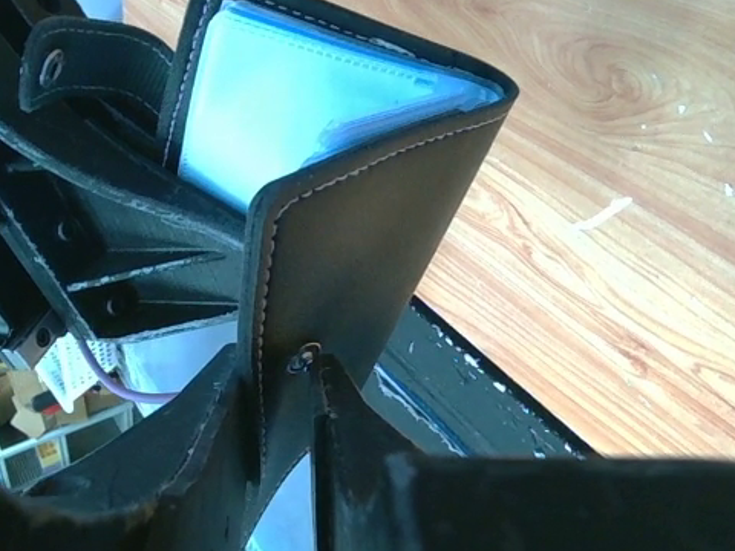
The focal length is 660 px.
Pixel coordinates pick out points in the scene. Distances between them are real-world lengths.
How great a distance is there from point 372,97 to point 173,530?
0.321ft

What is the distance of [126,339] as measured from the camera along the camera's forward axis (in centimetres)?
19.5

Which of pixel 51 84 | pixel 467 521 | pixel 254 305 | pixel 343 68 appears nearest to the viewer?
pixel 467 521

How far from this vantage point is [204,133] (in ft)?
0.507

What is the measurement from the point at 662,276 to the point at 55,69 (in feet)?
0.798

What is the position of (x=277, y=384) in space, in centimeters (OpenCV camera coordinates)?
(-1.8, 2.2, 13.1)

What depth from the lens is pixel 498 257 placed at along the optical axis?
1.157 ft

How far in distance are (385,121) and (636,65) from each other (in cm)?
18.6

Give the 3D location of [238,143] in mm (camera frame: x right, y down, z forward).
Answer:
(-30, -31, 151)

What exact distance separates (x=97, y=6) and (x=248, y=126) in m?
0.671

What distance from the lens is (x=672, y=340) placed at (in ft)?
0.951

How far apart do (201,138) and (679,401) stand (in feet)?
0.785

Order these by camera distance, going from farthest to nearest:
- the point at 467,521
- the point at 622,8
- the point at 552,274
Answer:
1. the point at 552,274
2. the point at 622,8
3. the point at 467,521

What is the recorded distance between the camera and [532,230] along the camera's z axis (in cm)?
33.2

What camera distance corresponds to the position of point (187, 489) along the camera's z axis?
0.225 ft

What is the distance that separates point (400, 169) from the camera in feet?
0.405

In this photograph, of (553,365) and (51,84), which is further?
(553,365)

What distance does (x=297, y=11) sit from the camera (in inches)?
5.27

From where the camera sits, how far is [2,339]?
0.598ft

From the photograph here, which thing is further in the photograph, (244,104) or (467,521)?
(244,104)

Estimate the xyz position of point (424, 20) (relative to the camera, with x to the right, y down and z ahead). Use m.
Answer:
(0.029, -0.133, 0.346)

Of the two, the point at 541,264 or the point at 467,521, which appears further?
the point at 541,264
